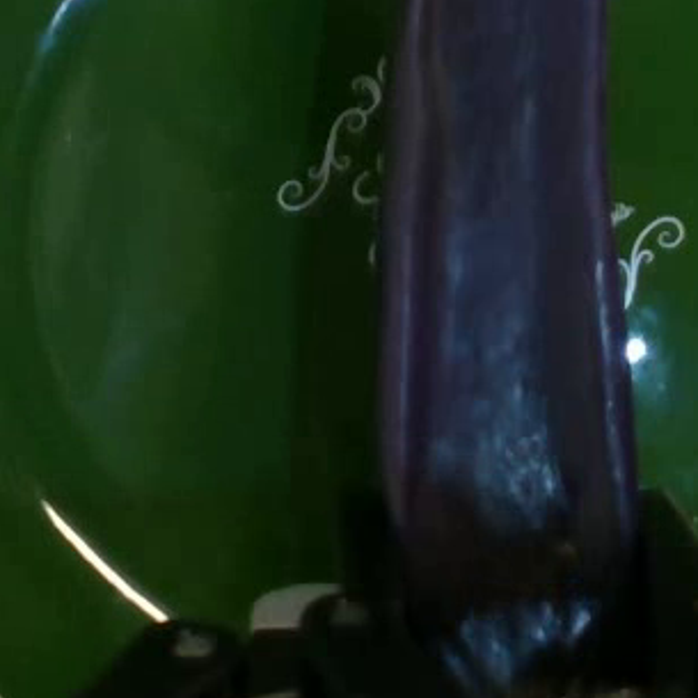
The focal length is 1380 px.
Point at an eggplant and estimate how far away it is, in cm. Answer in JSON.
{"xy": [506, 374], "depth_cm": 16.7}
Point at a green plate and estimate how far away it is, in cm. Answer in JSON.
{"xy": [74, 191], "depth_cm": 24.6}
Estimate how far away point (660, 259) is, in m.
0.239
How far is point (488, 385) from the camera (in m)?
0.167
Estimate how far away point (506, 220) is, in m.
0.167
